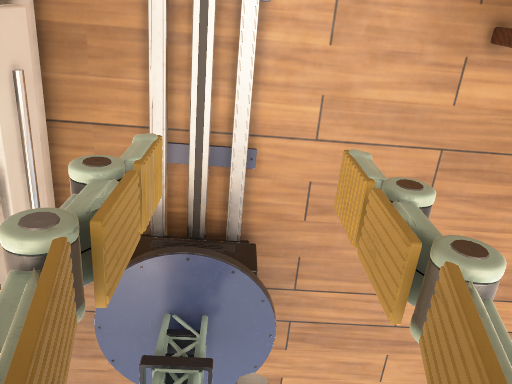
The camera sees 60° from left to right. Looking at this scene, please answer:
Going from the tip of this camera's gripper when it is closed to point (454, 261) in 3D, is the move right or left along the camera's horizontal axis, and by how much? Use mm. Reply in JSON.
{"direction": "right", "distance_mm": 59}

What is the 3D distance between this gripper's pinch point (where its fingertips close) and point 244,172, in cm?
106.4

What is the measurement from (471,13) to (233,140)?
0.70 metres

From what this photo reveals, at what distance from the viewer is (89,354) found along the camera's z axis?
5.165 feet

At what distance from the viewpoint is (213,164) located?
50.61 inches

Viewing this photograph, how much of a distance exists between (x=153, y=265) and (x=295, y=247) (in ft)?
1.58

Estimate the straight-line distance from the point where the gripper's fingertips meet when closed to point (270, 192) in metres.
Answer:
1.14

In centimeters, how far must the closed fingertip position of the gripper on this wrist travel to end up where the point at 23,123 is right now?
96.2

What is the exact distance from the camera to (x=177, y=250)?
1129 mm

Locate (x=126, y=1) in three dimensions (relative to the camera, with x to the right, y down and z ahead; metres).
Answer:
(-0.323, -0.475, 1.116)

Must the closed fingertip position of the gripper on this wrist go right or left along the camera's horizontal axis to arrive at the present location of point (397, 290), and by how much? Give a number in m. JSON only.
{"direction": "right", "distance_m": 0.048}

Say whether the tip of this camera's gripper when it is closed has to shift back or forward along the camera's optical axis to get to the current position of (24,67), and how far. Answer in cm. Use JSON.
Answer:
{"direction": "forward", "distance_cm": 80.4}

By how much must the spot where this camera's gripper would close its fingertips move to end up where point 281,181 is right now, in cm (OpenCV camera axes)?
(7.7, -3.0, 112.0)

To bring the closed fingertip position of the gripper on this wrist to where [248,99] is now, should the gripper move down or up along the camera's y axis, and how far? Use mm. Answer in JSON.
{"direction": "up", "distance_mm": 244}

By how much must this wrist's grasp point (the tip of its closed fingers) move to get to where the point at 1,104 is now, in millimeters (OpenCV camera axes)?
(-522, -179, 716)

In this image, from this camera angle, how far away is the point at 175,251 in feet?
3.69

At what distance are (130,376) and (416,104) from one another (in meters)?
1.11

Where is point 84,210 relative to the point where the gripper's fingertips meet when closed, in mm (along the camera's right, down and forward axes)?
(-53, 7, -62)

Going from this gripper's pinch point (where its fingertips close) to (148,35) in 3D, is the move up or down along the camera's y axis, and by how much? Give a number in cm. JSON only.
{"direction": "up", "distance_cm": 38.9}

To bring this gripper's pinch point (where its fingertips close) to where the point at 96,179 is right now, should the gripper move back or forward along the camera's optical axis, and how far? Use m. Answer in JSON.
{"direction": "back", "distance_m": 0.040}
